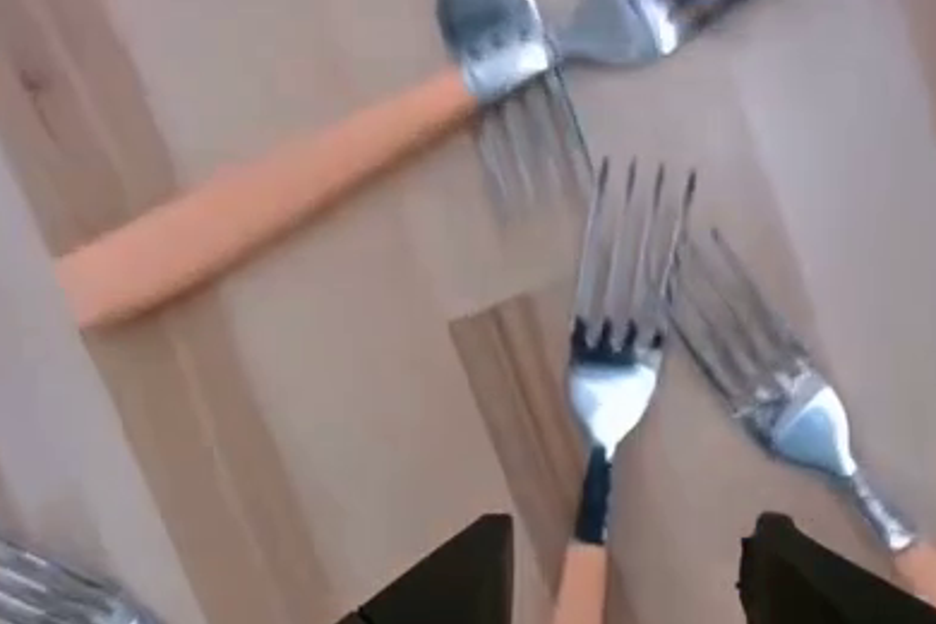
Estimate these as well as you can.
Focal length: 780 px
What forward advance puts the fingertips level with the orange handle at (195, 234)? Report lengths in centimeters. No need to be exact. 11 cm
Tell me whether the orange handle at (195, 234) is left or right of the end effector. left
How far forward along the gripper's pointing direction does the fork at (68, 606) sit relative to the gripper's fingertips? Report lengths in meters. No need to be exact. 0.08 m
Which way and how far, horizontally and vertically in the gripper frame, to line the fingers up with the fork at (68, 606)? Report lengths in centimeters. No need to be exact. left: 14 cm, then down: 7 cm
